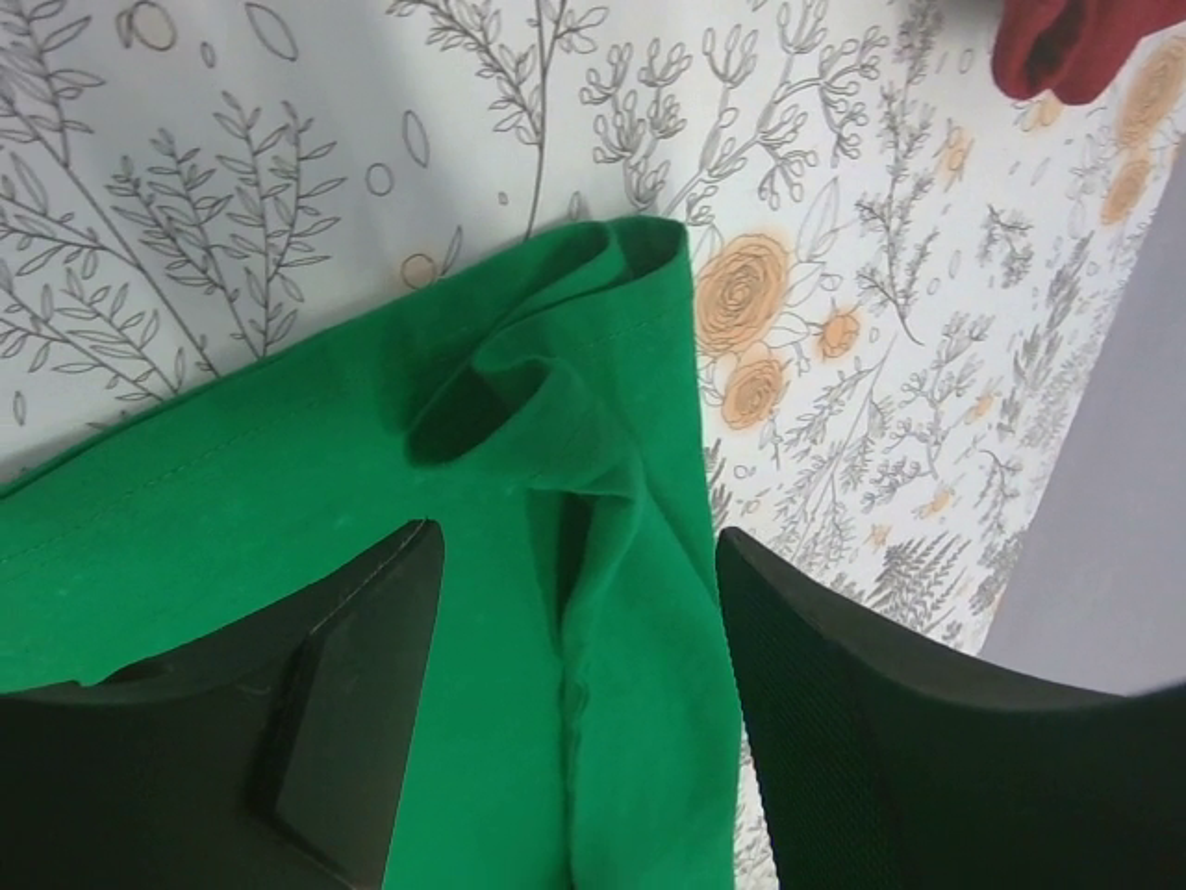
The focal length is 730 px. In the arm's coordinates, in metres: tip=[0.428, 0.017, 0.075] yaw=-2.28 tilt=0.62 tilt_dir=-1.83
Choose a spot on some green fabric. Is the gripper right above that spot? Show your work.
Green fabric: at (512, 403)
Going straight down, the gripper lands at: (457, 414)
Gap right in the picture ≈ 0.012 m
Gap up in the picture ≈ 0.003 m
Picture right, in the arm's axes = (cos(yaw), sin(yaw)) = (cos(-2.28), sin(-2.28)) = (-0.651, -0.759)
Picture up, in the arm's axes = (-sin(yaw), cos(yaw)) = (0.759, -0.651)
Move = gap right · picture right + gap up · picture up = 0.012 · (-0.651, -0.759) + 0.003 · (0.759, -0.651) = (-0.006, -0.011) m
Goal = tip + move = (0.428, 0.017) + (-0.006, -0.011) = (0.422, 0.006) m
Length of the move = √((-0.006)² + (-0.011)²) = 0.013 m
Lined up (within 0.02 m)? 0.013 < 0.02, so yes
